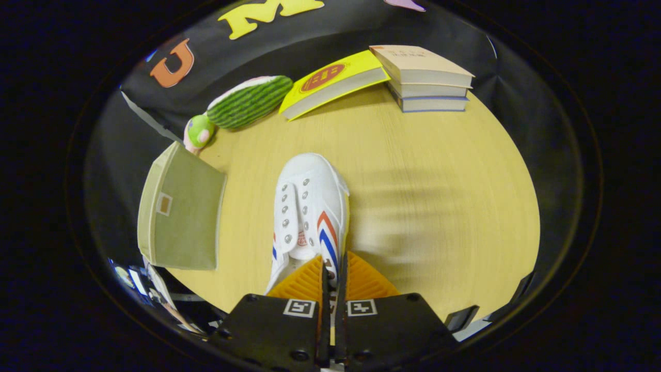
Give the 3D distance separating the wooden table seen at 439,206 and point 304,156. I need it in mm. Roughly 208 mm in a straight line.
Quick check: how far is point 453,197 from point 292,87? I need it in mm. Around 514 mm, point to point.
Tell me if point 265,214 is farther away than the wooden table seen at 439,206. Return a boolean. True
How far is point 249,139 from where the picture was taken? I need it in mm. Maybe 400 mm.
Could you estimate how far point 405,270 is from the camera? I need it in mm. Approximately 191 mm.
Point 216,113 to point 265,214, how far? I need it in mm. It comes to 375 mm.
